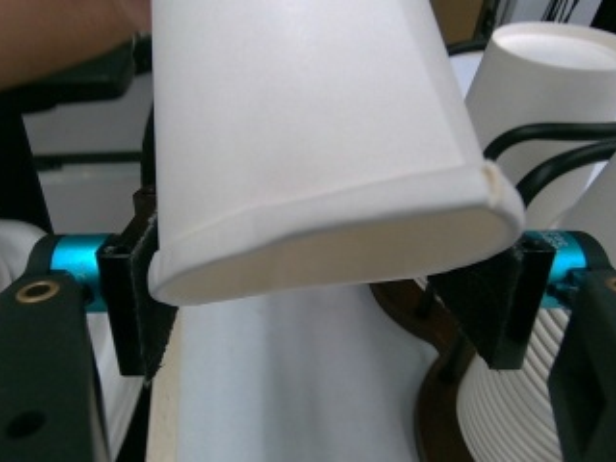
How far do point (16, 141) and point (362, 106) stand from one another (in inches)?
16.60

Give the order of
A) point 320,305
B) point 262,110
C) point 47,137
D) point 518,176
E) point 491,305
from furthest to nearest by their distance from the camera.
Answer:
point 47,137
point 320,305
point 518,176
point 491,305
point 262,110

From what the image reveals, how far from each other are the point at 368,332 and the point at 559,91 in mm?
147

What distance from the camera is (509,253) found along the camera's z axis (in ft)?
0.288

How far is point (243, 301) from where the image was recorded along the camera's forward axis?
0.253m

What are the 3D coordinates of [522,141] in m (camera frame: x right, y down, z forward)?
(0.077, -0.032, 0.158)

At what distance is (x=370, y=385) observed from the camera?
0.712ft

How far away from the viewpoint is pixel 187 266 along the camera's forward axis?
0.074 metres

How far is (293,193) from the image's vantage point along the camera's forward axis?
0.228 ft

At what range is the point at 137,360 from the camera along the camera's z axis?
0.084m

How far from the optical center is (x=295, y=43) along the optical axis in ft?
0.233

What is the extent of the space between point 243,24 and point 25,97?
0.359 m

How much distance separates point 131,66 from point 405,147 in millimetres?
399

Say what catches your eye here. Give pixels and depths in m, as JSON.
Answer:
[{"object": "cup", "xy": [299, 124], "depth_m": 0.070}]

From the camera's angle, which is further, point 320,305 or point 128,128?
point 128,128

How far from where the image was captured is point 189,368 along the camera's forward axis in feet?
0.720

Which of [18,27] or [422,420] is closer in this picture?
[422,420]

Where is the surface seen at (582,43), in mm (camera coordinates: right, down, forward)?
(114, -79, 185)
